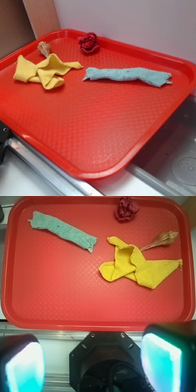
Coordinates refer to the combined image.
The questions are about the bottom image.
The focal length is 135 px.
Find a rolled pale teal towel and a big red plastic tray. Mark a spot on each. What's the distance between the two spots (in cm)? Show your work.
Rolled pale teal towel: pixel (62, 231), depth ≈ 29.5 cm
Big red plastic tray: pixel (52, 297), depth ≈ 28.9 cm
Difference across the image ≈ 14.9 cm
Depth difference = 29.5 - 28.9 = 0.6 cm
Total distance = √(difference across the image² + depth difference²) = √(14.9² + 0.6²) = 14.9 cm
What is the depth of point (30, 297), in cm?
28.9
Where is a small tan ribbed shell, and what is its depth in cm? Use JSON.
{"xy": [162, 239], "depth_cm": 27.8}
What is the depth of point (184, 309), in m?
0.288
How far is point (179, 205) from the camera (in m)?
0.294
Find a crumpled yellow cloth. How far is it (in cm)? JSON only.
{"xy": [141, 265], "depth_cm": 27.6}
